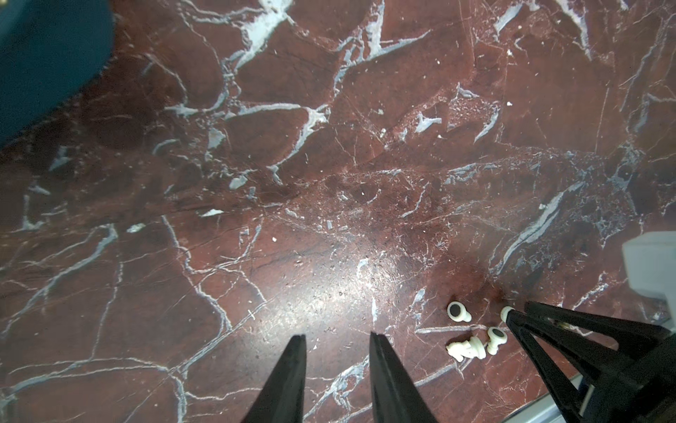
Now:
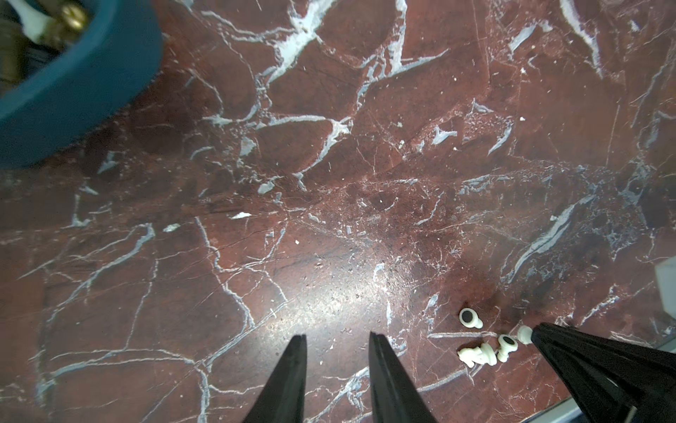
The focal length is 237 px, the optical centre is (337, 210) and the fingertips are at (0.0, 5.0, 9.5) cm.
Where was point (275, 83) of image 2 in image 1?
[243, 68]
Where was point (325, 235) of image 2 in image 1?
[304, 231]
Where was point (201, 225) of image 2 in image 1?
[169, 224]
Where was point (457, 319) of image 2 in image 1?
[445, 313]
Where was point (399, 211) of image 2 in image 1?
[382, 203]
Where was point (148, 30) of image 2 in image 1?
[96, 10]
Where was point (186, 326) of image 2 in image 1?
[158, 332]
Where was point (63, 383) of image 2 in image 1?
[24, 398]
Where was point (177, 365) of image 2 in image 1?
[150, 373]
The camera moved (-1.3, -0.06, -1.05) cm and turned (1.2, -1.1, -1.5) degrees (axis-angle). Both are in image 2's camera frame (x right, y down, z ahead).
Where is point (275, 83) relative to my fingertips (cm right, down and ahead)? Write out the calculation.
Match in image 1: (243, 68)
Lens distortion: small
Without the rotation = (243, 68) rotated by (-1.2, 1.1, 1.5) degrees = (253, 73)
Parallax in x = 253 - 275 = -22 px
Pixels from centre = 253 - 337 = -84 px
Depth = (focal length * move right - pixels from centre * move ahead) / parallax = (237 * (-1.3) - (-84) * (-1.05)) / (-22) = (-308.1 - 88.2) / (-22) = -396.3 / (-22) = 18.0 cm
Right of the camera ≈ -4.7 cm
Down from the camera ≈ -9.1 cm
From the fingertips = (right, down, depth) - fingertips = (-4.7, -9.1, 18.0) - (0.0, 5.0, 9.5) = (-4.7, -14.1, 8.5) cm
Between the fingers? no
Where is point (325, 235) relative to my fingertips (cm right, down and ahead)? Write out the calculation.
Match in image 1: (304, 231)
Lens distortion: small
Without the rotation = (304, 231) rotated by (-1.2, 1.1, 1.5) degrees = (308, 235)
Parallax in x = 308 - 325 = -17 px
Pixels from centre = 308 - 337 = -29 px
Depth = (focal length * move right - pixels from centre * move ahead) / parallax = (237 * (-1.3) - (-29) * (-1.05)) / (-17) = (-308.1 - 30.45) / (-17) = -338.55 / (-17) = 19.9 cm
Right of the camera = (x - centre x) * depth / focal length = (325 - 337) * 19.9 / 237 = -1.0 cm
Down from the camera = (y - centre y) * depth / focal length = (235 - 210) * 19.9 / 237 = 2.1 cm
From the fingertips = (right, down, depth) - fingertips = (-1.0, 2.1, 19.9) - (0.0, 5.0, 9.5) = (-1.0, -2.9, 10.4) cm
Between the fingers? no
